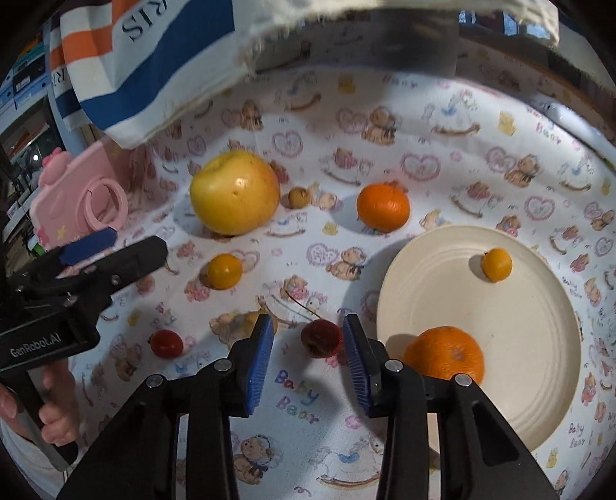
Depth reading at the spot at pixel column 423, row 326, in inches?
5.8

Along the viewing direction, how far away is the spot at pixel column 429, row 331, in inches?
4.4

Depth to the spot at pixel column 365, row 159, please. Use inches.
7.8

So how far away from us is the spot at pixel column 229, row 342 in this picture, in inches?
6.3

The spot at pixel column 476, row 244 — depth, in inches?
6.9

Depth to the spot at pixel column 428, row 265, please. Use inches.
6.8

